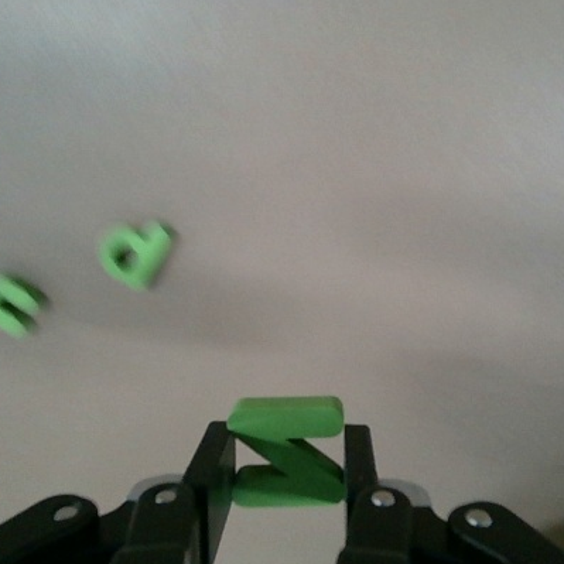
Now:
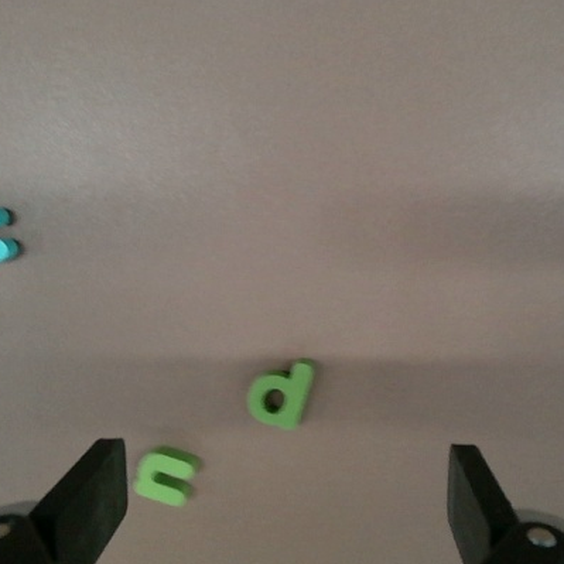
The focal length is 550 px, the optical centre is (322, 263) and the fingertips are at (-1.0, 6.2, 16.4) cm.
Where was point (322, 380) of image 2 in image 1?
[175, 255]
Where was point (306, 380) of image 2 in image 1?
[160, 250]
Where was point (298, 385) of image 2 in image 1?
[153, 251]
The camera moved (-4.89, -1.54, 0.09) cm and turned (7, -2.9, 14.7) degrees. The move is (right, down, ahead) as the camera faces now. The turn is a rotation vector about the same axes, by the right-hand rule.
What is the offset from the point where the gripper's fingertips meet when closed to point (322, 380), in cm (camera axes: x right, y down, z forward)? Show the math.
In image 1: (175, 255)
Lens distortion: small
With the camera's turn undone = (175, 255) rotated by (-7, 2.9, -14.7) degrees = (214, 355)
Disparity in x = 214 - 322 = -108 px
Pixels from centre = 214 - 322 = -108 px
Depth = (focal length * move right - pixels from centre * move ahead) / disparity = (550 * (-4.89) - (-108) * 0.09) / (-108) = (-2689.5 - (-9.72)) / (-108) = -2679.78 / (-108) = 24.8 cm
Right of the camera = (x - centre x) * depth / focal length = (322 - 322) * 24.8 / 550 = 0.0 cm
Down from the camera = (y - centre y) * depth / focal length = (380 - 263) * 24.8 / 550 = 5.3 cm
From the fingertips = (right, down, depth) - fingertips = (0.0, 5.3, 24.8) - (-1.0, 6.2, 16.4) = (1.0, -0.9, 8.4) cm
If I closed now, would that point be between the fingertips? no
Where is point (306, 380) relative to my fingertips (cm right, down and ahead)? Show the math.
In image 1: (160, 250)
Lens distortion: small
With the camera's turn undone = (160, 250) rotated by (-7, 2.9, -14.7) degrees = (199, 354)
Disparity in x = 199 - 306 = -107 px
Pixels from centre = 199 - 322 = -123 px
Depth = (focal length * move right - pixels from centre * move ahead) / disparity = (550 * (-4.89) - (-123) * 0.09) / (-107) = (-2689.5 - (-11.07)) / (-107) = -2678.43 / (-107) = 25.0 cm
Right of the camera = (x - centre x) * depth / focal length = (306 - 322) * 25.0 / 550 = -0.7 cm
Down from the camera = (y - centre y) * depth / focal length = (380 - 263) * 25.0 / 550 = 5.3 cm
From the fingertips = (right, down, depth) - fingertips = (-0.7, 5.3, 25.0) - (-1.0, 6.2, 16.4) = (0.3, -0.9, 8.6) cm
If I closed now, would that point be between the fingertips? no
